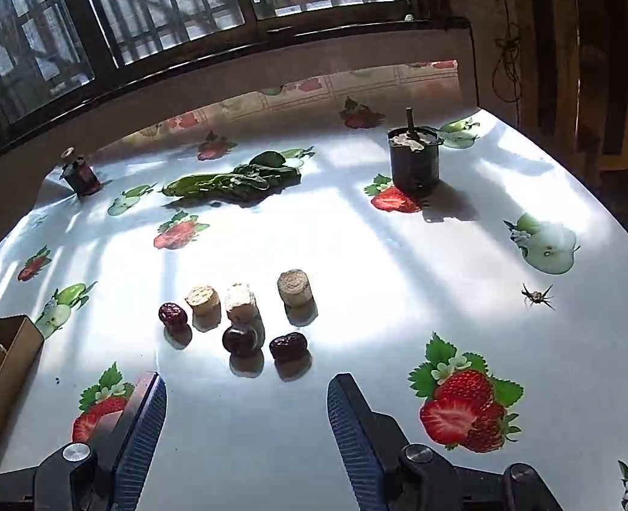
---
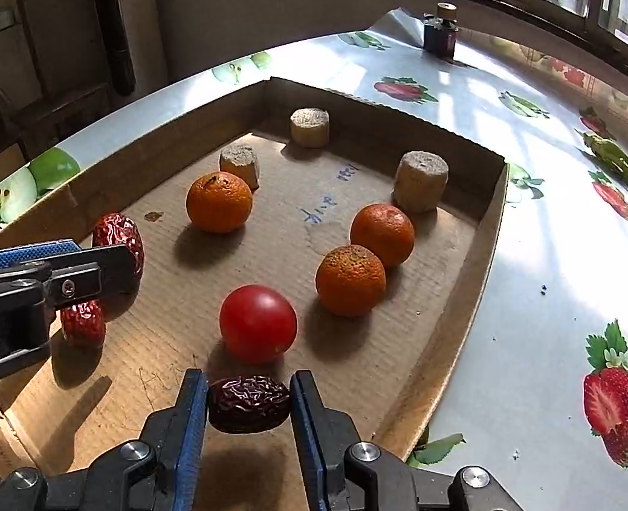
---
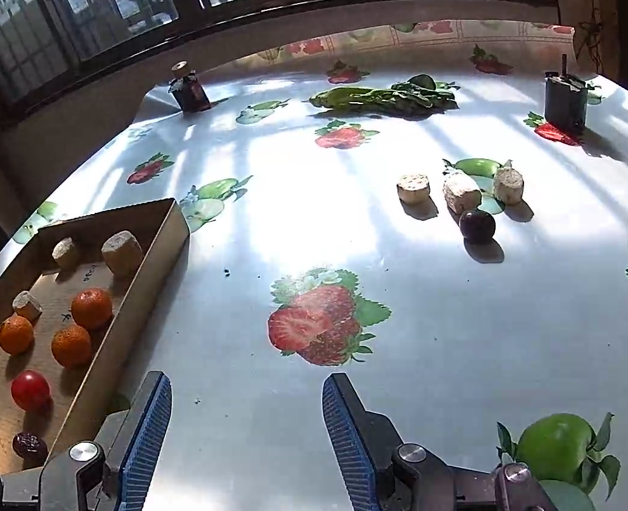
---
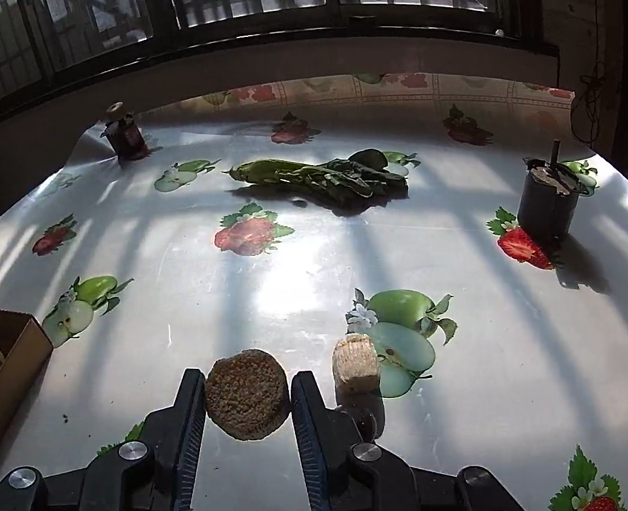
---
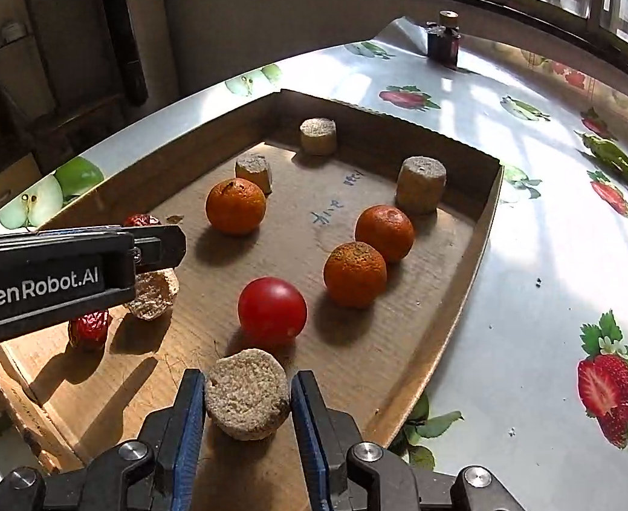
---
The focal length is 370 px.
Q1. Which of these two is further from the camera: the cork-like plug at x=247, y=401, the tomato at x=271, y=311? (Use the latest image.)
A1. The tomato

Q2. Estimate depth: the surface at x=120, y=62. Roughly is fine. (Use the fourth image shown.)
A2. 1206 mm

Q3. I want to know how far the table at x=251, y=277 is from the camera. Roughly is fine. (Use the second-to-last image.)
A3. 292 mm

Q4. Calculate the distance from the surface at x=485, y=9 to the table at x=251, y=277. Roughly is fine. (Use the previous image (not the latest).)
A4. 1302 mm

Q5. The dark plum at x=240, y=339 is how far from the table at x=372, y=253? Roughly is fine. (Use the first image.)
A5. 148 mm

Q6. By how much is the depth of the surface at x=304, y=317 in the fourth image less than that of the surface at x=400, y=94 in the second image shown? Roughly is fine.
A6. 125 mm

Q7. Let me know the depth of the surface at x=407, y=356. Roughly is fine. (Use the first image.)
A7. 249 mm

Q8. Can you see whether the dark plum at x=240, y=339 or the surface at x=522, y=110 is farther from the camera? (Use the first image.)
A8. The surface at x=522, y=110

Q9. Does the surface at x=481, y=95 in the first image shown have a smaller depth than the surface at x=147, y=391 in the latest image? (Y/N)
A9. N

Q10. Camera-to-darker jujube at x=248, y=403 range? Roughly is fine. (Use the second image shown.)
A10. 105 mm

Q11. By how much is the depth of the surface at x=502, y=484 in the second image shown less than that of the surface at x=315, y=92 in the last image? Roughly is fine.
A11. 286 mm

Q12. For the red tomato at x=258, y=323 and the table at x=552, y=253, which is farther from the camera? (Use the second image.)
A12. The table

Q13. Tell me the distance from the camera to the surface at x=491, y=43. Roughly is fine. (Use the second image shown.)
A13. 543 mm

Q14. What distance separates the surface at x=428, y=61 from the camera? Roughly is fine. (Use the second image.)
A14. 501 mm

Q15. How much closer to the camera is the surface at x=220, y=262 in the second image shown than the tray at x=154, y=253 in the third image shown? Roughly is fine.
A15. 72 mm

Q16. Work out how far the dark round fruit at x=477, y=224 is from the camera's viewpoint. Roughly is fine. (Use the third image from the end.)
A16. 239 mm

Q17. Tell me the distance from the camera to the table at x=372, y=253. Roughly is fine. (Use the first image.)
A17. 342 mm

